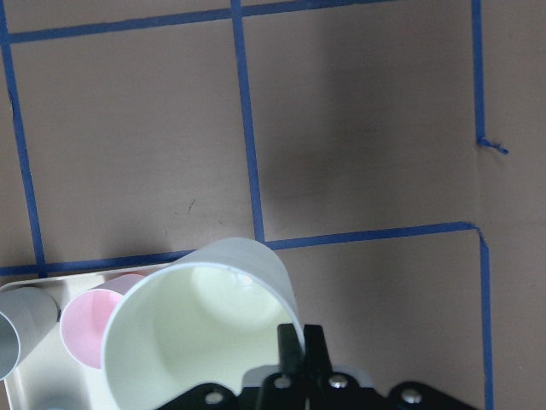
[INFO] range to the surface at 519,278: 16.9 inches
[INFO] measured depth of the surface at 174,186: 16.4 inches
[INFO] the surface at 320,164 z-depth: 16.3 inches
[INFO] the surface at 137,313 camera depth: 7.0 inches
